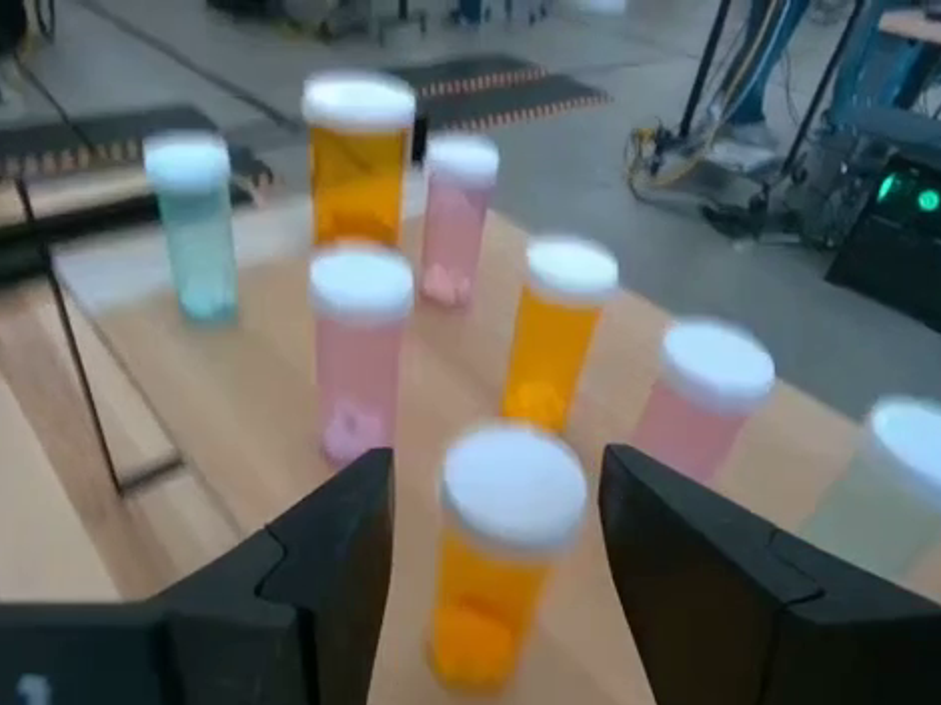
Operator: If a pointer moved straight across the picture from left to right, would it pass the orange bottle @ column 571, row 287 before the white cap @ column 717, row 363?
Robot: yes
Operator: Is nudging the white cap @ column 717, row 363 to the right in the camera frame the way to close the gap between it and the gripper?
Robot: no
